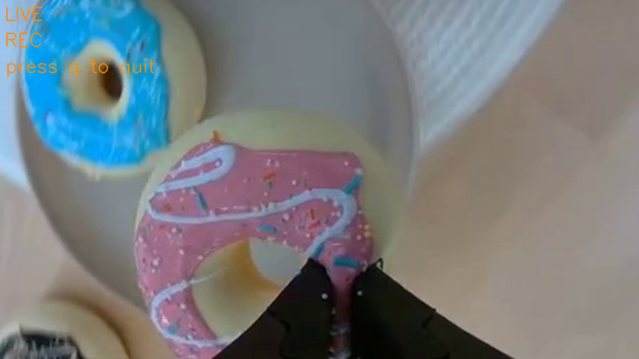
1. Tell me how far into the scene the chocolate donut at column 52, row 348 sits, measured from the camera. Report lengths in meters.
0.214 metres
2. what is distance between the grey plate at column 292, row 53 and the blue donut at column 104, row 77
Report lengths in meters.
0.084 metres
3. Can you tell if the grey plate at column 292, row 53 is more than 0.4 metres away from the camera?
No
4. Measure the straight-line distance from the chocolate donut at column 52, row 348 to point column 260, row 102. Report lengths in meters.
0.173 metres
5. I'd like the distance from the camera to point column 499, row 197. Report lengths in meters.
0.192 metres
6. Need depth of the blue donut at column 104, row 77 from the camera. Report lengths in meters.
0.183 metres
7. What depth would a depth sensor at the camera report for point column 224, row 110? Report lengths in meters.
0.198 metres
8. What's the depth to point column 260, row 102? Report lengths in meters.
0.195 metres
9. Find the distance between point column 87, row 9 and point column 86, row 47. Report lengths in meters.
0.015 metres
